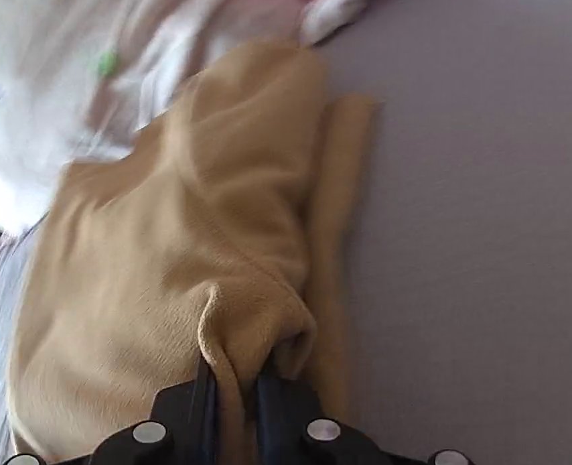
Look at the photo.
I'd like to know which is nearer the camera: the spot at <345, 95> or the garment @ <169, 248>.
garment @ <169, 248>
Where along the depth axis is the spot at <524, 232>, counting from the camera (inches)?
4.8
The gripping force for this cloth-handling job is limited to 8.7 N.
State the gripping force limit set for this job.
The gripping force limit is 8.7 N.
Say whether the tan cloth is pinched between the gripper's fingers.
Yes, a fold of the tan cloth is pinched between the fingers.
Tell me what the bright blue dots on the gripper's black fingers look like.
The dots on the black fingers are pale grey or white and round, not bright blue.
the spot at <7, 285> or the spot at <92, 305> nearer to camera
spot at <92, 305>
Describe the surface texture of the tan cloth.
Soft and fuzzy, like fleece
